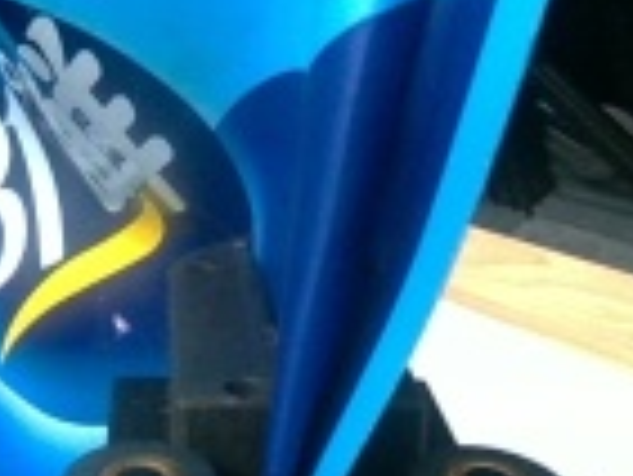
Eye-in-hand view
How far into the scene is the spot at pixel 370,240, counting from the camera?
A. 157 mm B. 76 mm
B.
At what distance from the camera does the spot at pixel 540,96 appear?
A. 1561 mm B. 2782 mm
A.
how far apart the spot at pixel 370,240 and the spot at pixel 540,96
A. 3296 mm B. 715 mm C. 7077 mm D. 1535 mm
D.
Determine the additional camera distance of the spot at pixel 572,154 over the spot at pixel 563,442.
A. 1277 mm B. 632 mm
A.
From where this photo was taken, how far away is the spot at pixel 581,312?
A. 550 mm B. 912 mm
A.
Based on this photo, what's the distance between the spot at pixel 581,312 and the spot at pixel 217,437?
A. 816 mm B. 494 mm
B.
